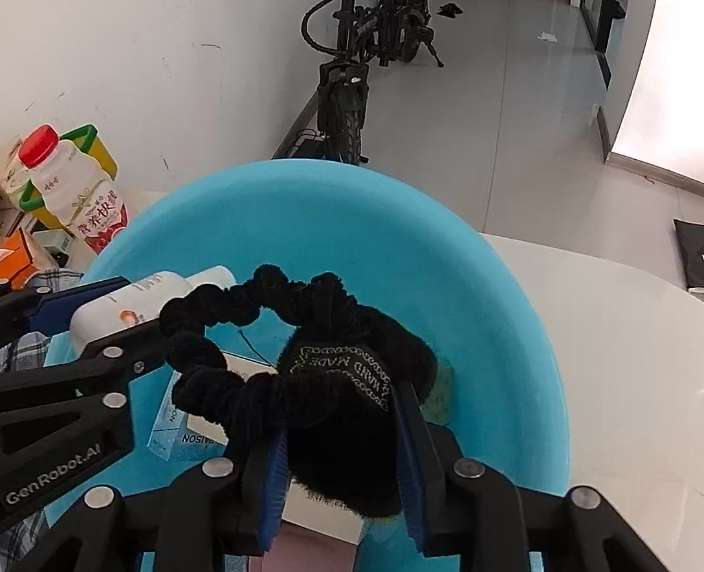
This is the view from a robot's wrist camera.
**Give me the range from the camera to the spot at pixel [319, 63]. Round it.**
It's 152 centimetres away.

**Between the spot at pixel [88, 164] and the spot at pixel [584, 286], what's the distance? Round it.**
Close to 44 centimetres.

**how much further back is the spot at pixel [88, 164] compared to the spot at pixel [403, 253]
Round it.**
It's 8 centimetres deeper.

**Checking: how far is the spot at pixel [158, 50] from my camera right now? Round it.**
Somewhere near 77 centimetres.

**The spot at pixel [599, 244] or the spot at pixel [584, 286], farther from camera?**
The spot at pixel [599, 244].

**depth of the spot at pixel [380, 567]
Round it.**
The depth is 20 centimetres.

**distance the spot at pixel [599, 244] and the spot at pixel [380, 567]
Round it.**
Estimated: 121 centimetres.

